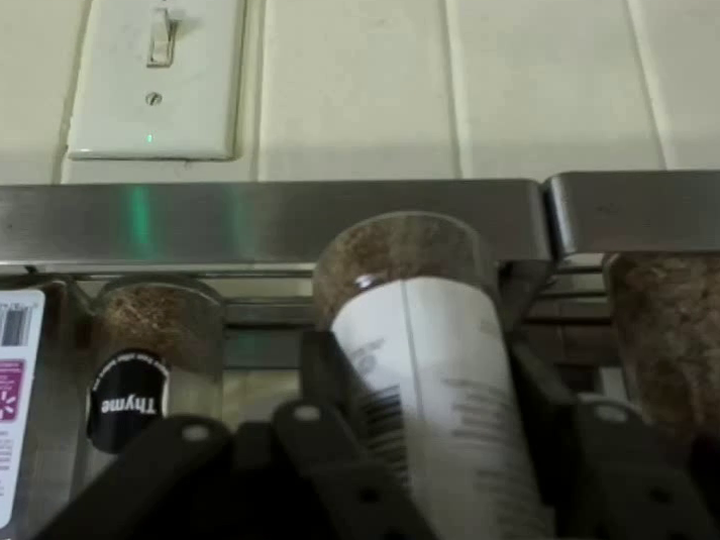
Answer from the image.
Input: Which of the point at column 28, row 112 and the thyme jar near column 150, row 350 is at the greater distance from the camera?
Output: the point at column 28, row 112
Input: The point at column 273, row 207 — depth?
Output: ~19.6 cm
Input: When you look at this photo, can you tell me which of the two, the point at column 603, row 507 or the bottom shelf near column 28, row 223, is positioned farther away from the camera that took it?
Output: the bottom shelf near column 28, row 223
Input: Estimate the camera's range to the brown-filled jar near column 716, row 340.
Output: ~19.2 cm
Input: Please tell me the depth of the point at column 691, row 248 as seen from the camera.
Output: ~19.8 cm
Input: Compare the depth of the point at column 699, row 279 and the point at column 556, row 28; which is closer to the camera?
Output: the point at column 699, row 279
